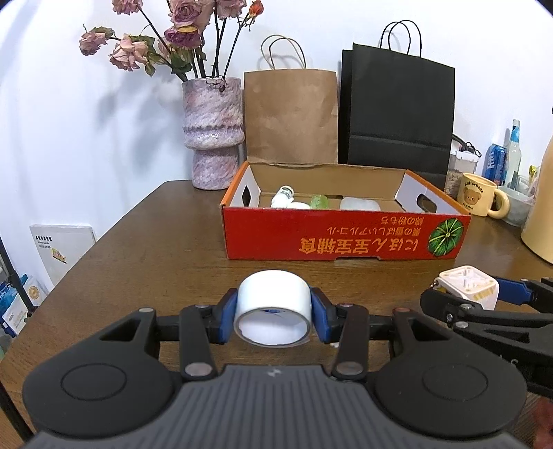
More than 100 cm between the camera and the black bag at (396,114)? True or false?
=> false
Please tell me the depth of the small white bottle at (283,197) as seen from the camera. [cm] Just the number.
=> 42.7
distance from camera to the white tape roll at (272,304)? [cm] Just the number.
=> 12.2
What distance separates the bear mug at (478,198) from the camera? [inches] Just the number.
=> 17.4
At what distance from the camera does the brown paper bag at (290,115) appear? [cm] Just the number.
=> 51.1
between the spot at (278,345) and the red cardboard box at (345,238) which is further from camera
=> red cardboard box at (345,238)
